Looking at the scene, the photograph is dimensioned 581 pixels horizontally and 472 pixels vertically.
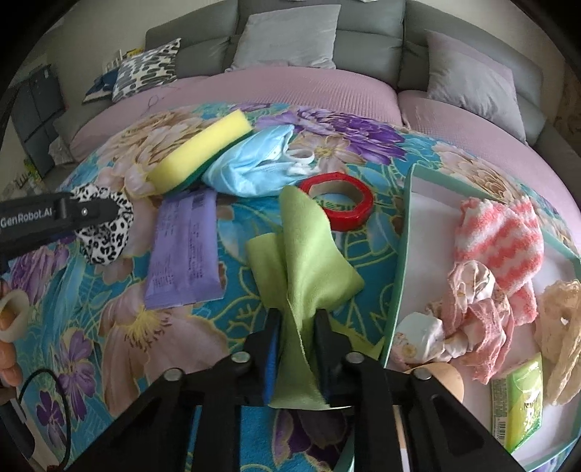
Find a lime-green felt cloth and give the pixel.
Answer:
(303, 261)

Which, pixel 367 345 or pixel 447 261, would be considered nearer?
pixel 367 345

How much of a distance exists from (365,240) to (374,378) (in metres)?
0.11

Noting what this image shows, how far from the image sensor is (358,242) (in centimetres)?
15.5

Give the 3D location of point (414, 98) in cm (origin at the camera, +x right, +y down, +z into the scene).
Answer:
(36.1, -47.3, 47.2)

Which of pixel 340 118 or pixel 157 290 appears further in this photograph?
pixel 340 118

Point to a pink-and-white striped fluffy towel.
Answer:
(503,236)

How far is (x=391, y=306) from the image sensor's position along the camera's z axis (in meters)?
0.12

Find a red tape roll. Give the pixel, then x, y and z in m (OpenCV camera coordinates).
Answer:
(340,205), at (0.037, -0.041, 0.175)

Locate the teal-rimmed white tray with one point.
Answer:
[401, 254]

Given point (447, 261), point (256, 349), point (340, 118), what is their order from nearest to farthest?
1. point (256, 349)
2. point (447, 261)
3. point (340, 118)

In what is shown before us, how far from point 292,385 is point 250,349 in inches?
1.07

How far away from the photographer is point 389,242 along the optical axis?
0.506 ft

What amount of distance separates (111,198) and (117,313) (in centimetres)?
9.0

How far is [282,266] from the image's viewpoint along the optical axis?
130 mm

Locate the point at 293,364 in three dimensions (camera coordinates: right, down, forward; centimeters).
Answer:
(0.0, 4.9, 9.3)

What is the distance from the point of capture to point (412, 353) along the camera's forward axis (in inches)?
3.78

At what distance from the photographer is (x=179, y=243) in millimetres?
144

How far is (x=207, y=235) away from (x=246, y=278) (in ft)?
0.13

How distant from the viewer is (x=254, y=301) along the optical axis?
0.439ft

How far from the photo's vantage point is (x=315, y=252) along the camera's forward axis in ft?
0.41
